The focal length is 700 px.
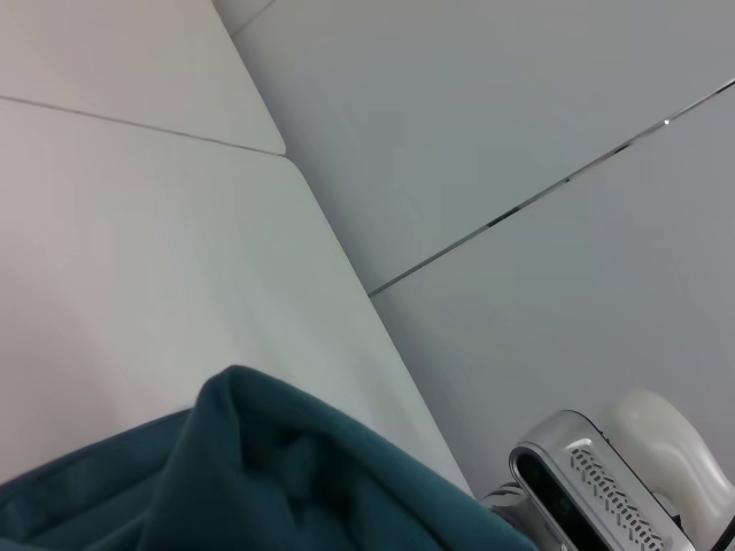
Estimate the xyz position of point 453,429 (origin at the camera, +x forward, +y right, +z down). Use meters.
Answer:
(0.846, 0.112, 0.181)

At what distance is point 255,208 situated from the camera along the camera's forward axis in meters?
0.72

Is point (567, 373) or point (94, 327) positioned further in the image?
point (567, 373)

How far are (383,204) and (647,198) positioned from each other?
0.975 ft

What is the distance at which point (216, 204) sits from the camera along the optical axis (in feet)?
2.15

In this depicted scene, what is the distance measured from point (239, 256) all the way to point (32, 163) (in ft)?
0.67

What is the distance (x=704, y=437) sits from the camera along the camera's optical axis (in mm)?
746

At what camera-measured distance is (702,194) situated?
2.383 feet

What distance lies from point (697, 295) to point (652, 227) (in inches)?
3.29

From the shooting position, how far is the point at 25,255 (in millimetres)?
432

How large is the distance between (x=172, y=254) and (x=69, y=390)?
0.572 feet

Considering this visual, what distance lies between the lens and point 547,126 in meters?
0.78

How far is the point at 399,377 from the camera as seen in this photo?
80.5 cm

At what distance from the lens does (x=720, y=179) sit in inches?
28.29

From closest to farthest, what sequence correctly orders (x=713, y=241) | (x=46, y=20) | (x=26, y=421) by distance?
(x=26, y=421) → (x=46, y=20) → (x=713, y=241)

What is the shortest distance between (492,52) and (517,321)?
30.8cm

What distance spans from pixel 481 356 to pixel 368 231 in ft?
0.68

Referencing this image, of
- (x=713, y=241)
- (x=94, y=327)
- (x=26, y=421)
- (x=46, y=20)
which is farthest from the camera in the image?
(x=713, y=241)

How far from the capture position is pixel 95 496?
373 millimetres

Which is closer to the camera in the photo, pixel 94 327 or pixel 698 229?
pixel 94 327

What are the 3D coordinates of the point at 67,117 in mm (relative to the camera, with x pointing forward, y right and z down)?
(535, -222, -123)

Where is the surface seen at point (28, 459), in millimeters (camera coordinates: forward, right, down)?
(363, -170, 92)

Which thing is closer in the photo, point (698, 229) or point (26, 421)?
point (26, 421)
